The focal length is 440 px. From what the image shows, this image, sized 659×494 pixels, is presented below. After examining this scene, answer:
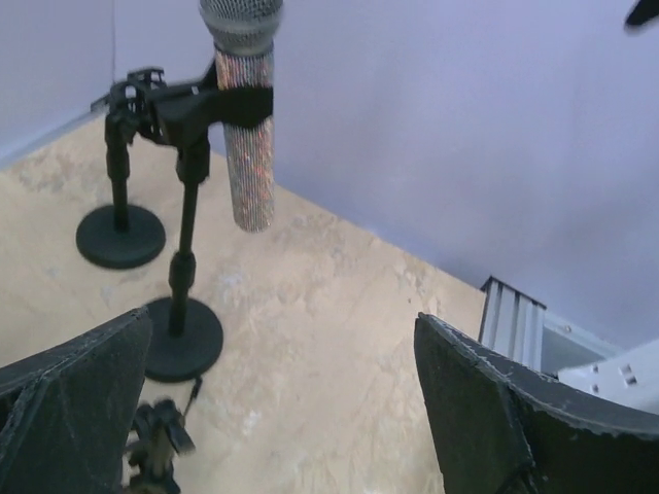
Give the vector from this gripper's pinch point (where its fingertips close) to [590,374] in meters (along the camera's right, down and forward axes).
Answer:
(0.248, 0.088, 0.256)

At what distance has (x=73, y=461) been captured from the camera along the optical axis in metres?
0.093

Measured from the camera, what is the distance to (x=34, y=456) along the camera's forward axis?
7.8cm

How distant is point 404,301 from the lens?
655 millimetres

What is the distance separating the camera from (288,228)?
68.1 centimetres

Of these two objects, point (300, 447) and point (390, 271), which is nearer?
point (300, 447)

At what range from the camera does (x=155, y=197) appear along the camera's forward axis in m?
0.640

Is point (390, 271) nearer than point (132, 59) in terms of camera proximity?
Yes

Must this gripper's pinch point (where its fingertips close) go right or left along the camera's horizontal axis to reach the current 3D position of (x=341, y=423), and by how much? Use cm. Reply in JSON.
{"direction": "right", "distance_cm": 2.8}

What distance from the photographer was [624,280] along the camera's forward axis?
655 millimetres

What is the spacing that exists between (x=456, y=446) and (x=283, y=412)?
1.348 feet

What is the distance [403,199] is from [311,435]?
38.8 centimetres

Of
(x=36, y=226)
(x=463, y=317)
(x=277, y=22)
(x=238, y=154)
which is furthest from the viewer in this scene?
(x=463, y=317)

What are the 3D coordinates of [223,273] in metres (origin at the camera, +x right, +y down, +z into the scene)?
(-0.143, 0.035, 0.588)

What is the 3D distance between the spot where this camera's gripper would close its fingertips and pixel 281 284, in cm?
46.2

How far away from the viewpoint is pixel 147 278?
0.545m

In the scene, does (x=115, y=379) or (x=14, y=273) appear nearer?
(x=115, y=379)

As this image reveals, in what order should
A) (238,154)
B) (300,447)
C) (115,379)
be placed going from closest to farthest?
1. (115,379)
2. (238,154)
3. (300,447)

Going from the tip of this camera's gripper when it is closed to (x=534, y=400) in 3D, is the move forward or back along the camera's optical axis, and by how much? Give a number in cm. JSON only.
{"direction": "back", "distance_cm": 6.8}

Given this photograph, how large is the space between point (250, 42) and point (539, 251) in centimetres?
56.5

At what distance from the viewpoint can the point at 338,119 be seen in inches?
26.41

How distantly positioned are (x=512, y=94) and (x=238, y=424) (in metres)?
0.511

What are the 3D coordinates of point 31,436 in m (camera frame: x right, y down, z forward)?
(-0.055, 0.035, 0.077)

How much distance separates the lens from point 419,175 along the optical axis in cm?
67.5

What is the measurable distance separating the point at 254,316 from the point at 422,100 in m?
0.366

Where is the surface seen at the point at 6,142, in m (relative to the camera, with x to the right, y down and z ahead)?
(-0.470, -0.152, 0.615)

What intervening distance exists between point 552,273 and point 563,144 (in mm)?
210
